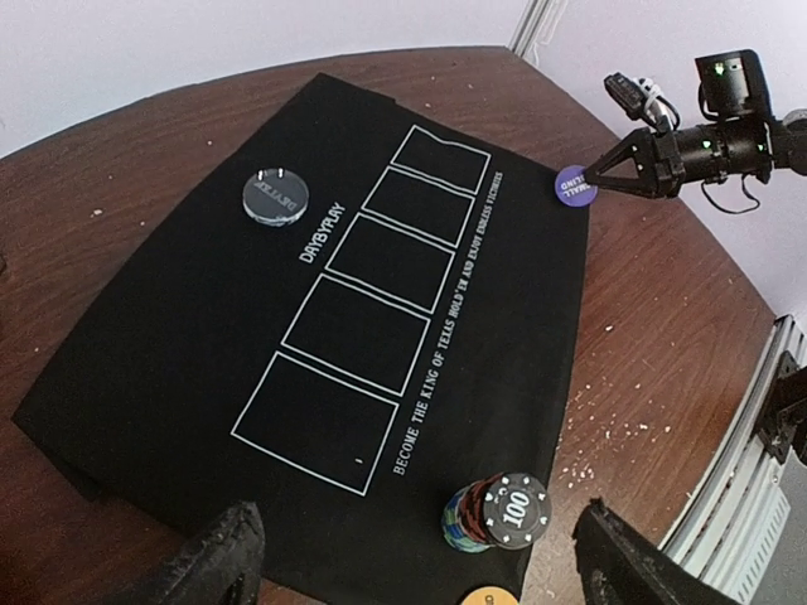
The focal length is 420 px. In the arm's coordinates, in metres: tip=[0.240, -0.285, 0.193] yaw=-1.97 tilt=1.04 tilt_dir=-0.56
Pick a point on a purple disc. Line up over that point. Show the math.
Purple disc: pixel (573, 189)
Spot straight below the gripper: (349, 548)
Gap right in the image ≈ 0.206 m
Gap up in the image ≈ 0.344 m
Image right, in the arm's axes = (cos(yaw), sin(yaw)) = (cos(-1.97), sin(-1.97)) = (-0.389, -0.921)
Image up, in the arm's axes = (-sin(yaw), cos(yaw)) = (0.921, -0.389)
Move = gap right * image right + gap up * image up = 0.206 * (-0.389, -0.921) + 0.344 * (0.921, -0.389) = (0.237, -0.324) m
Goal = tip + move = (0.240, -0.285) + (0.237, -0.324) = (0.477, -0.609) m
Length of the move = sqrt(0.237^2 + (-0.324)^2) = 0.401 m
Lined up to begin with (within 0.02 m)? 0.401 >= 0.02, so no
